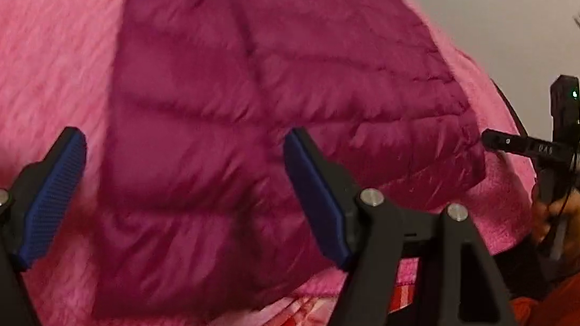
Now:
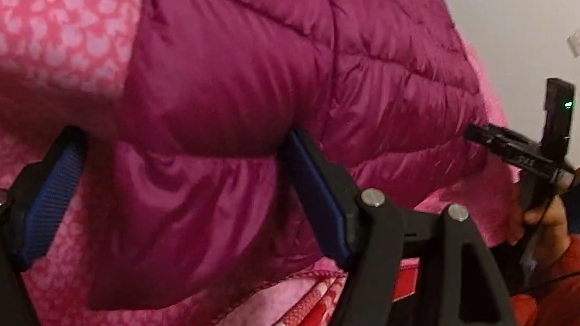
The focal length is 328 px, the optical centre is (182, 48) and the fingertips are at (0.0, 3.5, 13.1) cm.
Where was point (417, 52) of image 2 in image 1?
[366, 102]
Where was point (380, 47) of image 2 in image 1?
[314, 114]
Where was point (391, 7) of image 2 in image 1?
[336, 69]
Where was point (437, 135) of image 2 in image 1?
[401, 169]
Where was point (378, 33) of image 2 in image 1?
[312, 102]
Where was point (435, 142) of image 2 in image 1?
[400, 174]
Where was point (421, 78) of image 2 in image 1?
[374, 123]
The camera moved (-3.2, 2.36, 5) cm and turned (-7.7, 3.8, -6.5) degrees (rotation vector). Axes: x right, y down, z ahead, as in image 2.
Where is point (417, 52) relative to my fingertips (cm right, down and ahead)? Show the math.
In image 1: (366, 102)
Lens distortion: too large to triangulate
Depth by eye ≈ 16.2 cm
Right of the camera ≈ 14.4 cm
Down from the camera ≈ 0.2 cm
From the fingertips = (right, down, depth) - fingertips = (14.4, 0.2, 16.2) - (0.0, 3.5, 13.1) = (14.4, -3.3, 3.1) cm
Between the fingers? no
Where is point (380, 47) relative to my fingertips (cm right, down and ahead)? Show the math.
In image 1: (314, 114)
Lens distortion: too large to triangulate
Depth by eye ≈ 13.8 cm
Right of the camera ≈ 9.6 cm
Down from the camera ≈ -0.1 cm
From the fingertips = (right, down, depth) - fingertips = (9.6, -0.1, 13.8) - (0.0, 3.5, 13.1) = (9.6, -3.6, 0.7) cm
Between the fingers? no
